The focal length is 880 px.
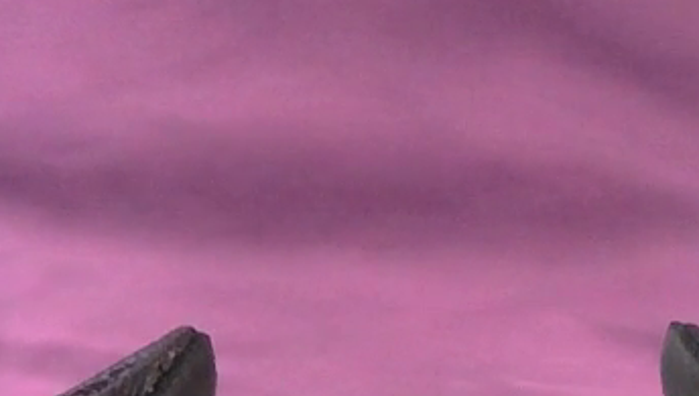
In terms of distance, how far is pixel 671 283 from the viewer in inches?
7.79

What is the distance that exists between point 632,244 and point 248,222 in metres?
0.098

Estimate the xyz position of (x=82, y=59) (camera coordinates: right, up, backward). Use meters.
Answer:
(-0.067, 0.035, -0.233)

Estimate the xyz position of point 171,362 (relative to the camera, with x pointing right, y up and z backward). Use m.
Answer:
(-0.025, -0.024, -0.130)

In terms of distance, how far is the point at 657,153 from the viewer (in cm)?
18.9

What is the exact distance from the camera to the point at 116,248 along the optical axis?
25.2 cm

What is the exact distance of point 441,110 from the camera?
0.669 feet

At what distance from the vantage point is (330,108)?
214 mm

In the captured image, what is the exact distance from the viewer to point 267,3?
0.210 m

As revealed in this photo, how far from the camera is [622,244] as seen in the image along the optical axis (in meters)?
0.199

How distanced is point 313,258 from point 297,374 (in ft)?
0.121

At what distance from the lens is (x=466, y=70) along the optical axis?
198 millimetres

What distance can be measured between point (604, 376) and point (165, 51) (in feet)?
0.444

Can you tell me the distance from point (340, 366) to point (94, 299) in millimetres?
75

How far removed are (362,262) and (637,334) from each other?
7.1 centimetres

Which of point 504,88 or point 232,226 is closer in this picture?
point 504,88

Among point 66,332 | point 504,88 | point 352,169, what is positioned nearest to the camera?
point 504,88

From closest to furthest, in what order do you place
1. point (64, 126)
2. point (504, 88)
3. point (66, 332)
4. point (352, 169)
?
point (504, 88)
point (352, 169)
point (64, 126)
point (66, 332)

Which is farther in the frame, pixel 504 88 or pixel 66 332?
pixel 66 332

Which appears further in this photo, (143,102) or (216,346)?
(216,346)

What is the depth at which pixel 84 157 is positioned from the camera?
24.5 cm

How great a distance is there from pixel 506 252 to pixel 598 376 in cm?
4.0

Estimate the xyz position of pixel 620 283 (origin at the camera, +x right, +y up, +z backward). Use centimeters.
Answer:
(6.5, -2.0, -20.2)
